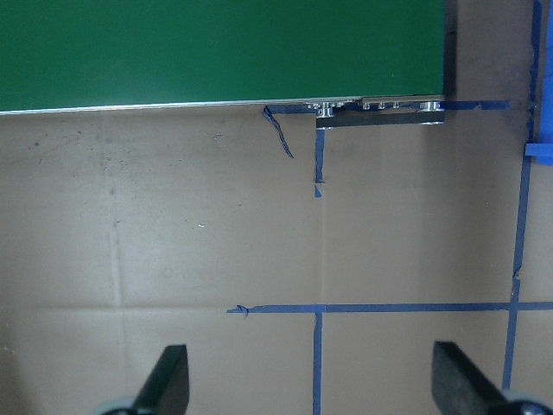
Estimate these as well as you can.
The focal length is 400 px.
Give me the depth of pixel (29,307). Measure in centimetres. Digits only. 50.1
Tell which is farther away: pixel (377,94) or pixel (473,304). pixel (473,304)
does the camera sit more than 36cm from pixel (259,217)
Yes or no? yes
how far pixel (29,307) from pixel (473,304)
Measure in centimetres. Digits only. 54.9
What's the camera's distance to pixel (505,146)? Measure in centimetres. Digits only. 45.9
